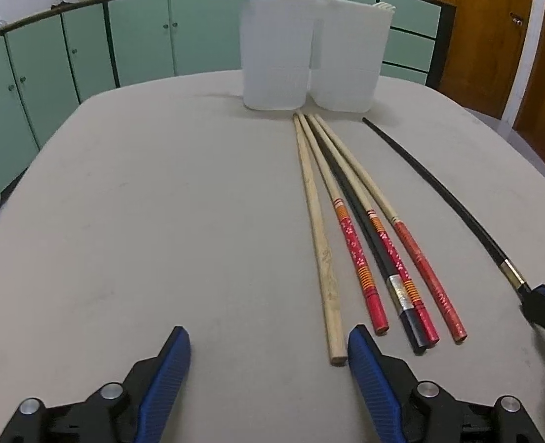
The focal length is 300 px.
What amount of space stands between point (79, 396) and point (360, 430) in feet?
0.39

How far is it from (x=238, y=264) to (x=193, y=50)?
1.89 meters

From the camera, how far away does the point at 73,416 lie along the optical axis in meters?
0.06

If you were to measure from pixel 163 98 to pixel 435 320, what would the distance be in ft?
1.18

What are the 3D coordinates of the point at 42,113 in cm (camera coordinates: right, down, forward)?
(-114.8, -58.2, 113.4)

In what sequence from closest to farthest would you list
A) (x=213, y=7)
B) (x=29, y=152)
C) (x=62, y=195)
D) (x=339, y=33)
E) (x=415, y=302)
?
(x=415, y=302)
(x=62, y=195)
(x=339, y=33)
(x=29, y=152)
(x=213, y=7)

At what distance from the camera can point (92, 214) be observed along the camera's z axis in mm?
181

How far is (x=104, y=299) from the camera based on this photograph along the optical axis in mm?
133

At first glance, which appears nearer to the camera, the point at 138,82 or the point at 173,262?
the point at 173,262

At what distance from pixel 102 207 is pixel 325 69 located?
0.783 feet

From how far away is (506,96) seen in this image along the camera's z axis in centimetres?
184.1

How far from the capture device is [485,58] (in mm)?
1689

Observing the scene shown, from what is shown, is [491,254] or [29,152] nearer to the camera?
[491,254]

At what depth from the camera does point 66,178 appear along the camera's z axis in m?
0.21

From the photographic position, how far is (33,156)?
1124mm

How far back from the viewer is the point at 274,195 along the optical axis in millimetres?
196

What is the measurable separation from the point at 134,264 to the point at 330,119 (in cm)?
22.9

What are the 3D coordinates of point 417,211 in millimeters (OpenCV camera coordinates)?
(99, -9, 191)

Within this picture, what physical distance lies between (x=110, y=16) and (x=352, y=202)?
7.005 ft

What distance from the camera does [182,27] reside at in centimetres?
151.2

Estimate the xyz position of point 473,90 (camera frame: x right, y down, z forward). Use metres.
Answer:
(1.632, -1.121, 1.909)

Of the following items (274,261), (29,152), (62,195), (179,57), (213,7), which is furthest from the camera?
(179,57)

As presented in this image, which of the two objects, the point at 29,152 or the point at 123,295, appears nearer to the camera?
the point at 123,295
